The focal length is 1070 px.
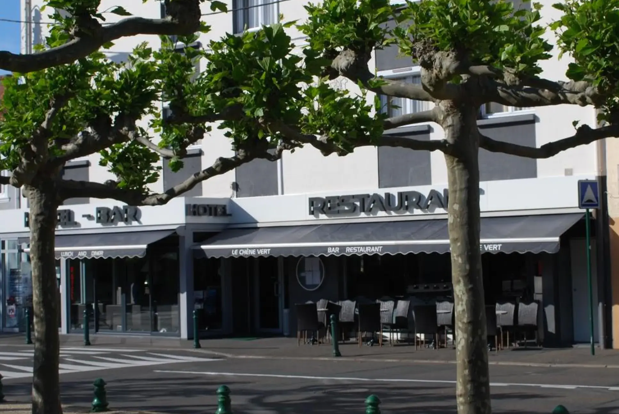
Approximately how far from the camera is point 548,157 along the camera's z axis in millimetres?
9722

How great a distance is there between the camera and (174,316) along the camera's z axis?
28047 millimetres

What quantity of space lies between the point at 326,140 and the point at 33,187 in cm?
442

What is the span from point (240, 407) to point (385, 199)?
10.6 metres

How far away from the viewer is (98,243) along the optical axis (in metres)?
28.7

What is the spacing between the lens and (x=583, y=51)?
851 cm

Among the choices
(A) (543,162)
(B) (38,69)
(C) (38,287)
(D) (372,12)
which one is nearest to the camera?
(B) (38,69)

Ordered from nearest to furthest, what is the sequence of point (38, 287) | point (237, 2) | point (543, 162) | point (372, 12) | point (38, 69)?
point (38, 69) < point (372, 12) < point (38, 287) < point (543, 162) < point (237, 2)

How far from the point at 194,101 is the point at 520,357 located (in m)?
10.6

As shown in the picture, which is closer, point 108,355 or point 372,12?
point 372,12

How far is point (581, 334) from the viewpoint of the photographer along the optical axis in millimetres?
22328

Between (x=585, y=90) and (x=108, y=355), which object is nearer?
(x=585, y=90)

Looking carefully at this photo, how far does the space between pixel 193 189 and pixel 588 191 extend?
1255cm

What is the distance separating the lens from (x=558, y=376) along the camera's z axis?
17516mm

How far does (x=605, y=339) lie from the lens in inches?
842

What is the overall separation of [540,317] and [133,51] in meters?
12.4

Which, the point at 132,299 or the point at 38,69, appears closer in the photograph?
the point at 38,69

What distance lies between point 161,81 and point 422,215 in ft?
40.0

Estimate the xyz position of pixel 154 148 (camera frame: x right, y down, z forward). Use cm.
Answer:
(-202, -76, 1399)

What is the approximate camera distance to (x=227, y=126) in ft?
37.9

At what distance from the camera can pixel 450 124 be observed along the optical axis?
365 inches

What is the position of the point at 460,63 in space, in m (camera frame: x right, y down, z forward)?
(1.28, -1.22, 9.04)

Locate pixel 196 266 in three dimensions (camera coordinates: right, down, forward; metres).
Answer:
(-2.94, 1.56, 28.20)
